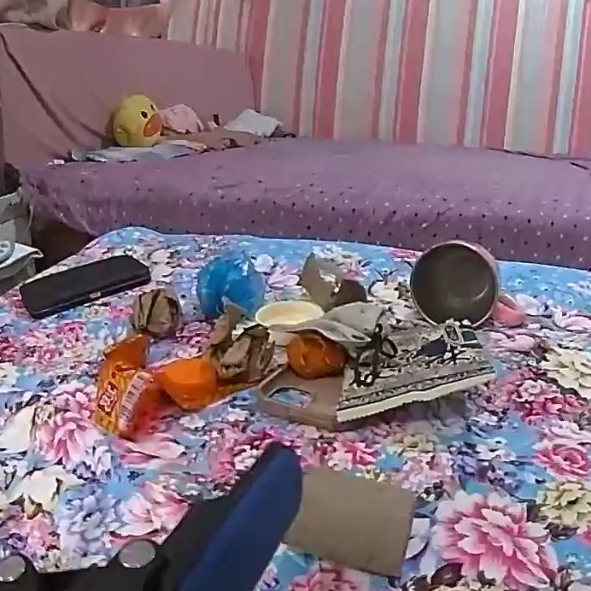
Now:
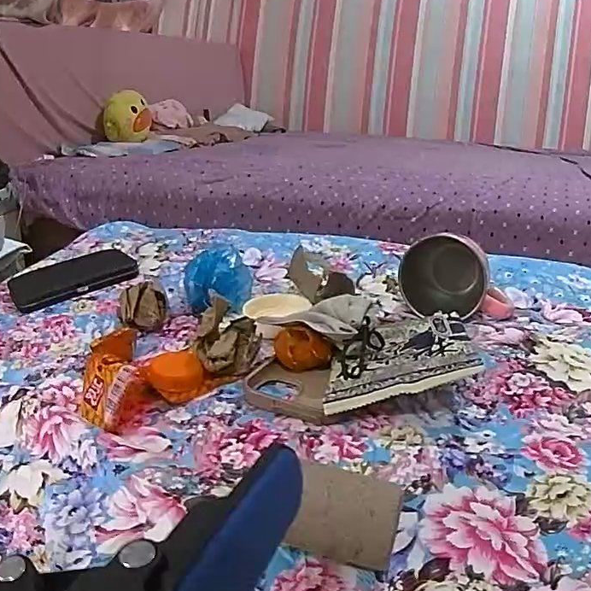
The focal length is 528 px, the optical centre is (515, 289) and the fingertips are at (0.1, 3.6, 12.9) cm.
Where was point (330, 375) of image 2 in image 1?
[343, 382]
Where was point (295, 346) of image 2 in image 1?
[308, 353]
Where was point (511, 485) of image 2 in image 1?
[522, 492]
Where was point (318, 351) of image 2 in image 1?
[331, 358]
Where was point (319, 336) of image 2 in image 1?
[332, 343]
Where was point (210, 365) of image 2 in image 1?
[224, 372]
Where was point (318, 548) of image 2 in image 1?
[331, 554]
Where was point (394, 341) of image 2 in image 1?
[407, 348]
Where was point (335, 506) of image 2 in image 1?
[348, 512]
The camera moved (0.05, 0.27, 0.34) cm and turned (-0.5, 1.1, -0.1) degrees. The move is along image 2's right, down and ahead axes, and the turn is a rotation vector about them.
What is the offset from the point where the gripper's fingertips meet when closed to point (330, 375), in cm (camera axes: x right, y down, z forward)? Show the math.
Same point in image 1: (343, 382)
Lens distortion: small
Corrected for the turn = (343, 382) rotated by (0.5, -1.1, 0.1) degrees = (332, 378)
Parallax in y = 378 - 375 = 3 px, too small to triangulate
Estimated depth ~ 31.6 cm
Right of the camera ~ -11.6 cm
Down from the camera ~ 5.4 cm
From the fingertips = (right, down, depth) - fingertips = (-11.6, 5.4, 31.6) - (0.1, 3.6, 12.9) = (-11.7, 1.8, 18.7) cm
Between the fingers? no
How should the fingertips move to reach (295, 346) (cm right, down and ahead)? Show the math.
Same point in image 1: (308, 353)
Lens distortion: too large to triangulate
Estimated depth ~ 33.2 cm
Right of the camera ~ -14.7 cm
Down from the camera ~ 3.8 cm
From the fingertips = (right, down, depth) - fingertips = (-14.7, 3.8, 33.2) - (0.1, 3.6, 12.9) = (-14.8, 0.2, 20.3) cm
Between the fingers? no
